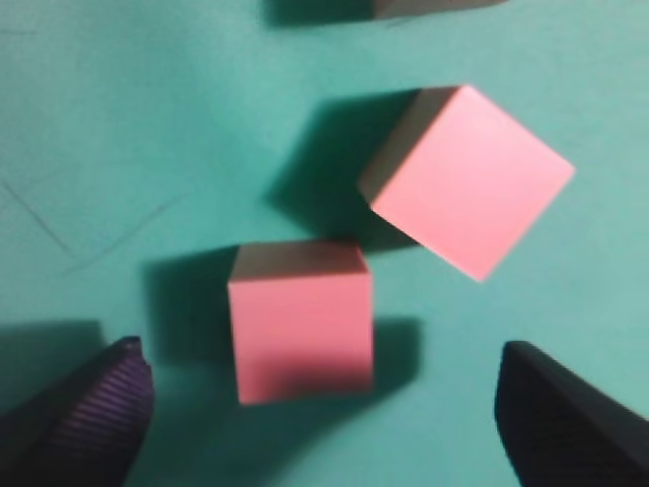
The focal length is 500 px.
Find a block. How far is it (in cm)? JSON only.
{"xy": [460, 177], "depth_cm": 10.4}
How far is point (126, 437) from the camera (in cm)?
8.0
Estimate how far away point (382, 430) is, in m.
0.16
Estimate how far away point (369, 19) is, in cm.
11.9
